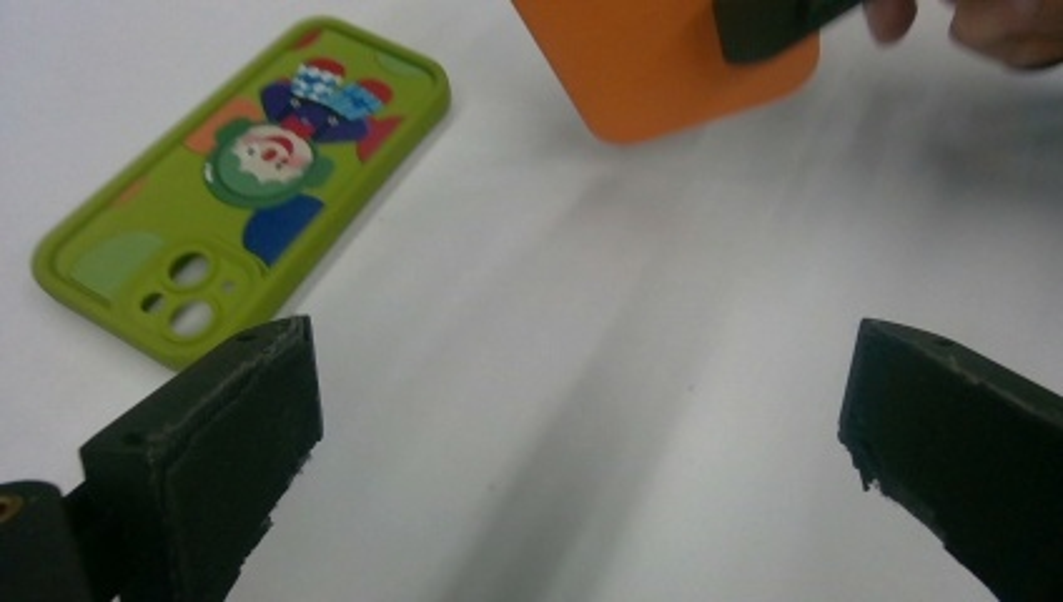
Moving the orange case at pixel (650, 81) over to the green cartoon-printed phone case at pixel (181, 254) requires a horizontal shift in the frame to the left.
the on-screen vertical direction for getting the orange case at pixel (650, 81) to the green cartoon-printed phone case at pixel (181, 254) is down
